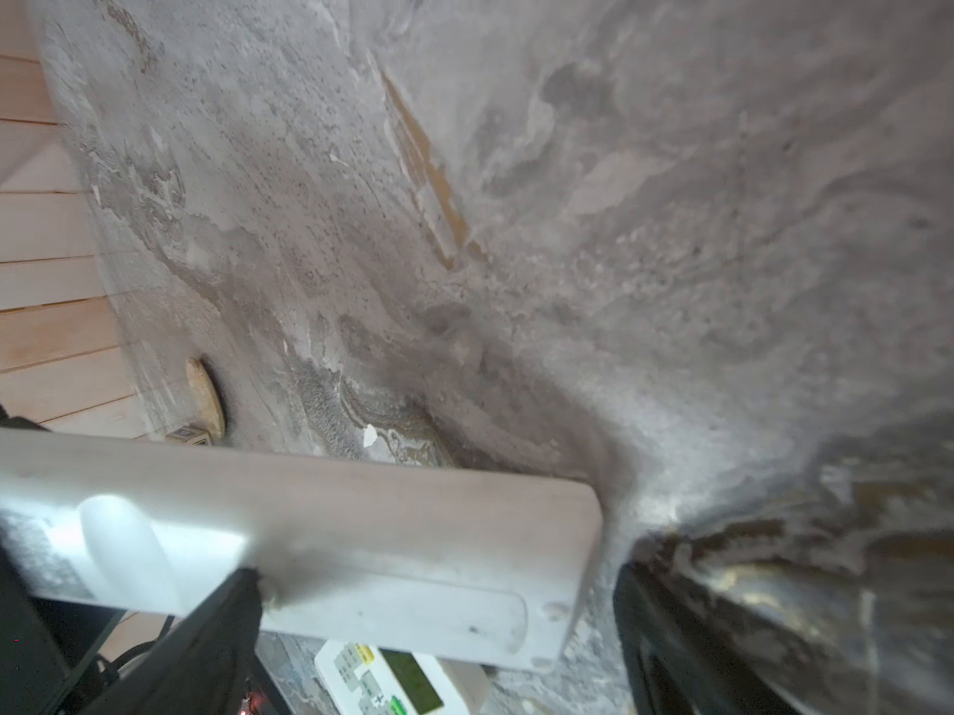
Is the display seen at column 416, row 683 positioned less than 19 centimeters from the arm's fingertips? yes
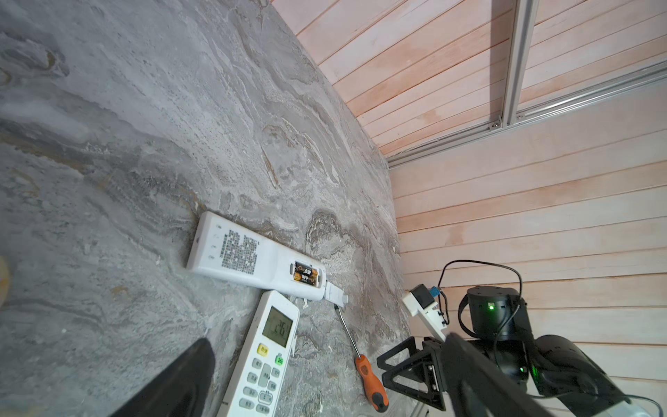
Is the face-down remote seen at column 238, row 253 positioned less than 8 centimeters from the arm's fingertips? no
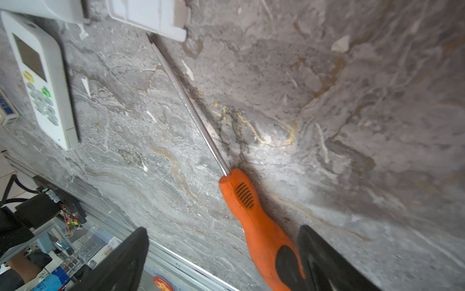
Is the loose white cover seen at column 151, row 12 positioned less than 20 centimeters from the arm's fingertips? yes
